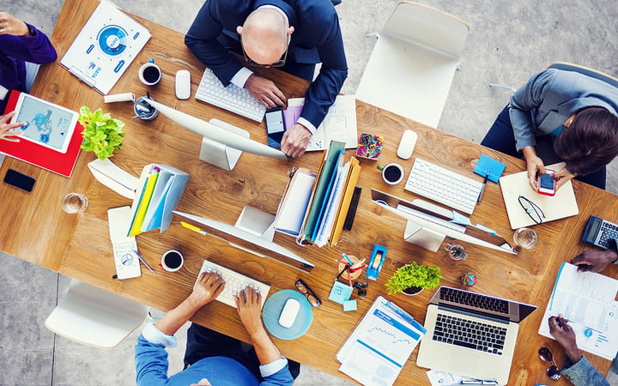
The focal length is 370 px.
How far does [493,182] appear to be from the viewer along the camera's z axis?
1707 millimetres

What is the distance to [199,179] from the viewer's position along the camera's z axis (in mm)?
1675

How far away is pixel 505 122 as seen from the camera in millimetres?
2055

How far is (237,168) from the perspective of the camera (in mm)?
1681

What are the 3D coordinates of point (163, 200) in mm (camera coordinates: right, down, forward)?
(-545, 27, 1398)

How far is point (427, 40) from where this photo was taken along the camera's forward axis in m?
2.03

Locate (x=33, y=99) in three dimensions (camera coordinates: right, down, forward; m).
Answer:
(-1.19, -0.40, 1.61)

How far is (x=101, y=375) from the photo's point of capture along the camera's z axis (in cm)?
246

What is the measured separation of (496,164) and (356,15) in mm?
1556

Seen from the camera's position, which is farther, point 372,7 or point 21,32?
point 372,7

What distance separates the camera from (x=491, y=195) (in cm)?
170

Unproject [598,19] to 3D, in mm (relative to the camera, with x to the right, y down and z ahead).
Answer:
(2128, -1277, 2742)

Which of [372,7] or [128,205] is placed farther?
[372,7]

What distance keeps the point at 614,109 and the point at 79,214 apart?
2346 millimetres

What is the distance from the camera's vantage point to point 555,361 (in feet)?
5.50

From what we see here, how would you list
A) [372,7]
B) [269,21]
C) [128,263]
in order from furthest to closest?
[372,7]
[128,263]
[269,21]

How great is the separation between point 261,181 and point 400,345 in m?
0.95

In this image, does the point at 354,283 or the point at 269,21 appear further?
the point at 354,283

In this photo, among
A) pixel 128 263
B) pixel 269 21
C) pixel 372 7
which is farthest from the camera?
pixel 372 7

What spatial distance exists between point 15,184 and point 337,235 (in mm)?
1417

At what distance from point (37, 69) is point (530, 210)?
2.42 meters

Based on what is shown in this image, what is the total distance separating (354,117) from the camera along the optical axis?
1710mm

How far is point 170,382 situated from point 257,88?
1.31 metres
